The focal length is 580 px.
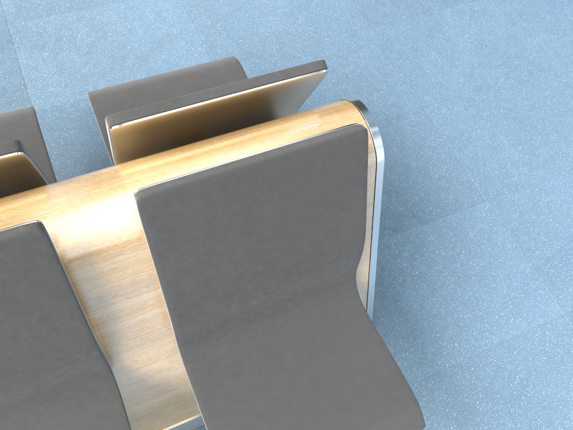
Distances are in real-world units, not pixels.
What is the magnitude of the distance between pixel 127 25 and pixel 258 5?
0.59 m

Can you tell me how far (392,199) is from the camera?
2.18 m

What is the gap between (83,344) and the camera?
121cm

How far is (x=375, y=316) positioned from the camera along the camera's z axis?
6.37ft

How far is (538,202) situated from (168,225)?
165 centimetres

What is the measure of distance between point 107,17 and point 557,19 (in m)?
2.11

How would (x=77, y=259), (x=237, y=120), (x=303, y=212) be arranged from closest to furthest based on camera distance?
(x=77, y=259), (x=303, y=212), (x=237, y=120)

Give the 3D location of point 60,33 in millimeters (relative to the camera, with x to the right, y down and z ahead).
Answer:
(-952, -763, 2441)

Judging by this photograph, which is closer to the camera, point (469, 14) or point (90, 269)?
point (90, 269)

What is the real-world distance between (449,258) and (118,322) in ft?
4.06

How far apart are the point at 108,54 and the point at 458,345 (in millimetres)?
1783

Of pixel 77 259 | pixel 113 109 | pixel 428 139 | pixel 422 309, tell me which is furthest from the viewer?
pixel 428 139

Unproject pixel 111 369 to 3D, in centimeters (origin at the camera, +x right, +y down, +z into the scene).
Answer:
(-42, 37, 137)

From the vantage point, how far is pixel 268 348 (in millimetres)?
1463

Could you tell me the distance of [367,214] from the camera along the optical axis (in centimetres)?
145

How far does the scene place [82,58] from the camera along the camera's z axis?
238cm

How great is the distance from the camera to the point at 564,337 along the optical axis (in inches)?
77.5

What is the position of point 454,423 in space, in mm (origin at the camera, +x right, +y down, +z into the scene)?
(524, 650, 1791)

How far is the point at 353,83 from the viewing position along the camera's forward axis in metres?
2.46

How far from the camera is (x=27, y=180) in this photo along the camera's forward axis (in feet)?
4.22

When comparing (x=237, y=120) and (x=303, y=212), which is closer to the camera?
(x=303, y=212)

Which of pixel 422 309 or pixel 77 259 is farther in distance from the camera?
pixel 422 309

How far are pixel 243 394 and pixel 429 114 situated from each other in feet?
4.91
